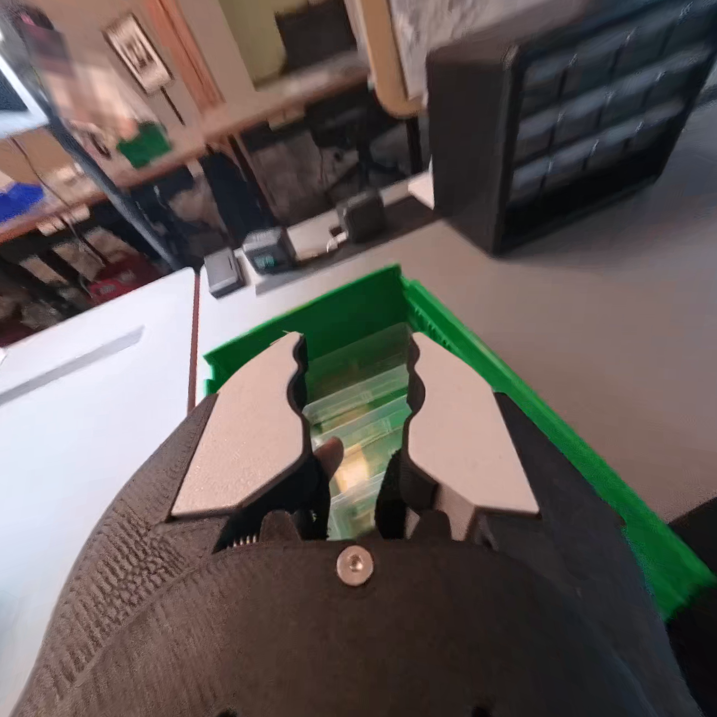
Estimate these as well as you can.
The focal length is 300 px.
(1) Next: the point at x=266, y=458 or the white table at x=77, y=388, which is closer to the camera?
Solution: Going with the point at x=266, y=458.
(2) How far is it from the black cabinet at x=582, y=128 over to the white table at x=77, y=388? Report lengths in centimetres. A rough figure will do.
Solution: About 76 centimeters, straight-line.
(3) is the black cabinet at x=582, y=128 behind the point at x=643, y=164 depth-wise
Return a boolean.
Solution: false
